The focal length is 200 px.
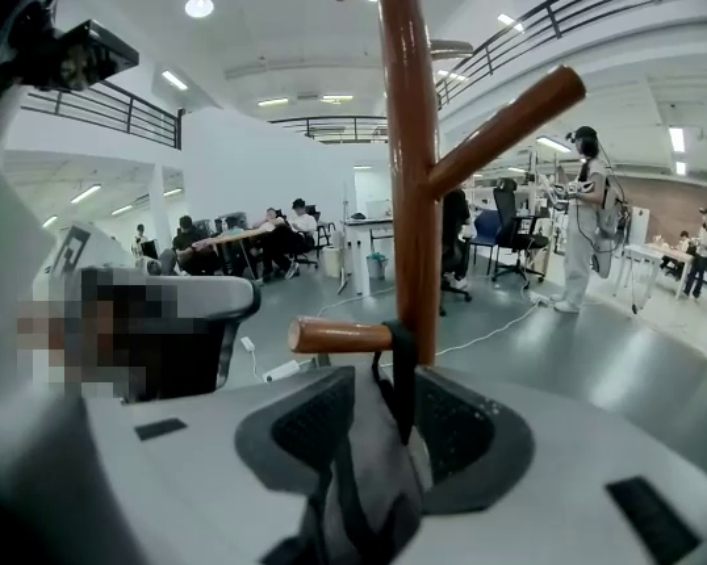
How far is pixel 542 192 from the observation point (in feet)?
5.870

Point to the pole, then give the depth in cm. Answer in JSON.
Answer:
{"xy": [405, 132], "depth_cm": 9.2}

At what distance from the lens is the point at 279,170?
3754 millimetres

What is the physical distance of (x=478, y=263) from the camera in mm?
2571

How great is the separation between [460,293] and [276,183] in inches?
159.30

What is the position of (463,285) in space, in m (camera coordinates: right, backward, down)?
(1.177, -1.941, 0.048)

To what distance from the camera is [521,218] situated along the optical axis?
5.017 feet

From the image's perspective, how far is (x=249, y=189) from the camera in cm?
375.4

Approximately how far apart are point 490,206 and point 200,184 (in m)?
5.775

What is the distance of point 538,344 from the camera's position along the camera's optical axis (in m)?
1.024

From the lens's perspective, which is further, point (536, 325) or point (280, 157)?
point (280, 157)

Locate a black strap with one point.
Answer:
(402, 375)

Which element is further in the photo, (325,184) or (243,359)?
(325,184)

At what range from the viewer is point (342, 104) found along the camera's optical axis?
6162 millimetres

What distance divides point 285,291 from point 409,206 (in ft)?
8.585

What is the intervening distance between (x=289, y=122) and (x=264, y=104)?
3.265 metres

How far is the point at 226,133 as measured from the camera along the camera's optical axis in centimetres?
328.1

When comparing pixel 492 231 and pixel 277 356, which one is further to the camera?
pixel 492 231

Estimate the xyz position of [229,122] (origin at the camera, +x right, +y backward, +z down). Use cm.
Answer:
(-279.9, -320.9, -335.7)
